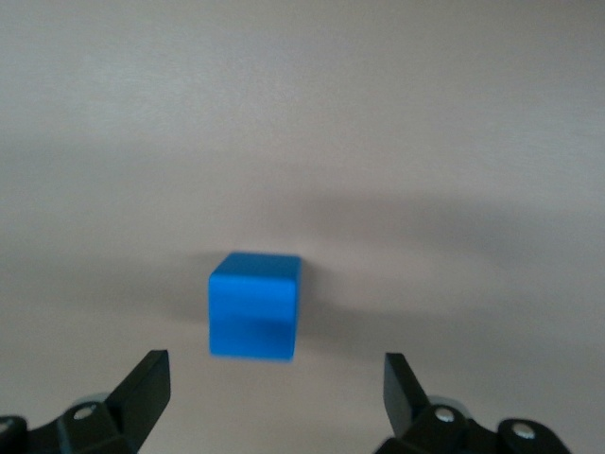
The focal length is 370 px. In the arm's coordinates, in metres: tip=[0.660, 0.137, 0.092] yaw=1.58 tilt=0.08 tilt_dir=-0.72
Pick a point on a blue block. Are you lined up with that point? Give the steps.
Blue block: pixel (252, 288)
Where the gripper would land: (288, 322)
Offset right in the picture ≈ -0.020 m
Offset up in the picture ≈ 0.020 m
Picture right, in the arm's axes = (cos(yaw), sin(yaw)) = (cos(1.58), sin(1.58)) = (-0.009, 1.000)
Picture up, in the arm's axes = (-sin(yaw), cos(yaw)) = (-1.000, -0.009)
Move = offset right × picture right + offset up × picture up = -0.020 × (-0.009, 1.000) + 0.020 × (-1.000, -0.009) = (-0.020, -0.020) m
New position = tip + move = (0.660, 0.137) + (-0.020, -0.020) = (0.640, 0.117) m
Length of the move = √((-0.020)² + (-0.020)²) = 0.028 m
Lined up (within 0.02 m)? 0.028 ≥ 0.02, so no
